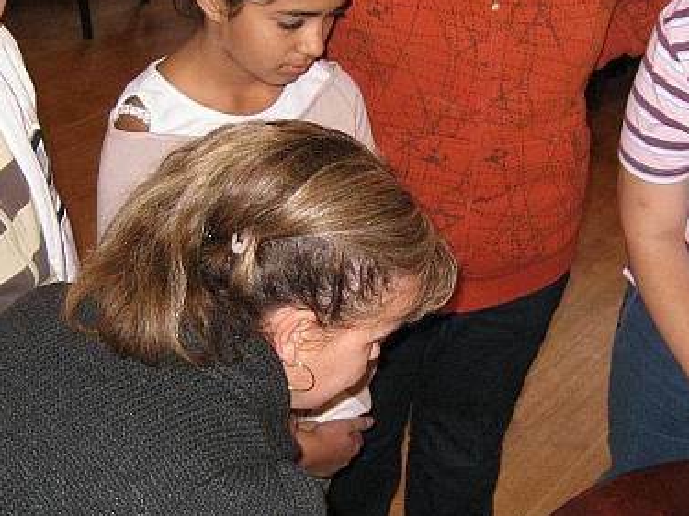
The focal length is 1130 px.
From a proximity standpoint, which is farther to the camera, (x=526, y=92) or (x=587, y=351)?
(x=587, y=351)

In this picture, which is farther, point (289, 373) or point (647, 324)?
point (647, 324)

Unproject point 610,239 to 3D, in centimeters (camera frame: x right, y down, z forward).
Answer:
(85, -6, 356)

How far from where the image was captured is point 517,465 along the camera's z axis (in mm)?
2631

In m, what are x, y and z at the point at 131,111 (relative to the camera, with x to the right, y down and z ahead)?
(-0.27, -0.19, 1.46)

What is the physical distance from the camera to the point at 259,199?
103 centimetres

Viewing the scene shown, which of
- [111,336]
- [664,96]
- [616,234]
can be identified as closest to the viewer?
[111,336]

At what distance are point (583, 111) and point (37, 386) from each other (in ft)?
3.26

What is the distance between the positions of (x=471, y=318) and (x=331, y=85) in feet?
1.44

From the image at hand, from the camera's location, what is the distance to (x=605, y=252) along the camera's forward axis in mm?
3498

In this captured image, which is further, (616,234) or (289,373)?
(616,234)

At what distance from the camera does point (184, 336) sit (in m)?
1.01

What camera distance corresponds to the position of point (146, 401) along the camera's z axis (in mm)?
977

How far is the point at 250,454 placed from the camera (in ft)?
3.27

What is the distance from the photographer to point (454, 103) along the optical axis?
1.56 metres

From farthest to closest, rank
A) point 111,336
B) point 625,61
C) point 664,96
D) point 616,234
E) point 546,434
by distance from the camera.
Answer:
point 625,61 → point 616,234 → point 546,434 → point 664,96 → point 111,336

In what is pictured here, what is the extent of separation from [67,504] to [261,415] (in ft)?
0.60

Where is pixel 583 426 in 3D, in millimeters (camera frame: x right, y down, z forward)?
(590, 417, 2758)

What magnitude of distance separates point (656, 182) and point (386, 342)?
0.48 metres

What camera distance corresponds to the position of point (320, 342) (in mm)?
1091

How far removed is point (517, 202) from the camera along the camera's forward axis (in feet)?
5.32

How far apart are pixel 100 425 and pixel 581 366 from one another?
86.4 inches

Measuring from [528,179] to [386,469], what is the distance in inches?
23.0
